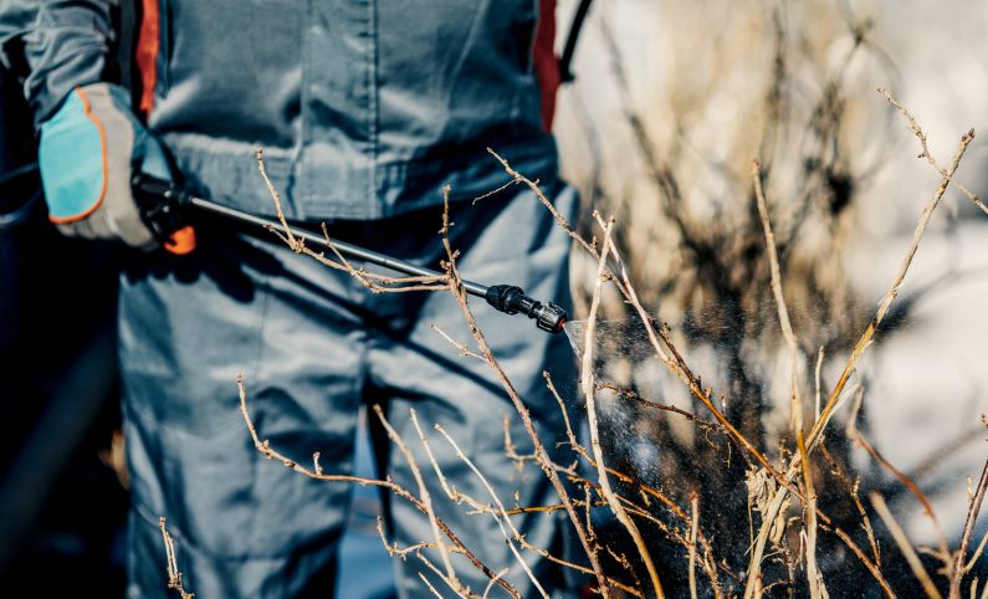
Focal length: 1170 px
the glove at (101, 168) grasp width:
11.1 cm
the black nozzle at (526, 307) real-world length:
6.3 cm
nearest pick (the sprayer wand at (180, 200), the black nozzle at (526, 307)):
the black nozzle
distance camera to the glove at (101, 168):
104.7 cm
